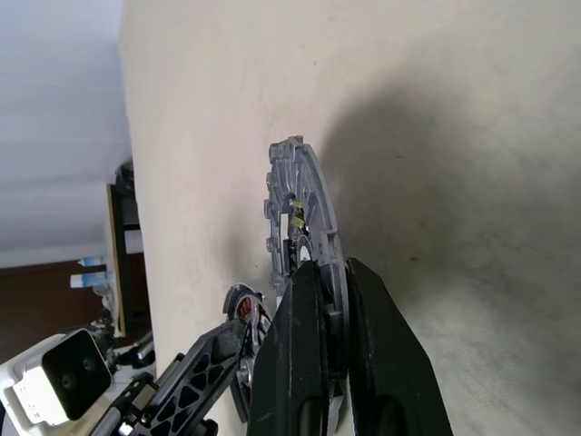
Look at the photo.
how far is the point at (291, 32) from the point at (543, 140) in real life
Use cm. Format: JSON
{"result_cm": 14.3}
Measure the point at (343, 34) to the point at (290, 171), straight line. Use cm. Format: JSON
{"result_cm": 7.5}
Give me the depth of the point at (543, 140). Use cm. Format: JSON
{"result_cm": 8.7}
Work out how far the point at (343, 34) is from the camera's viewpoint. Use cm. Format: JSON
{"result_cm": 15.3}
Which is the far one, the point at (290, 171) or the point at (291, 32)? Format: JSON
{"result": "point at (291, 32)"}
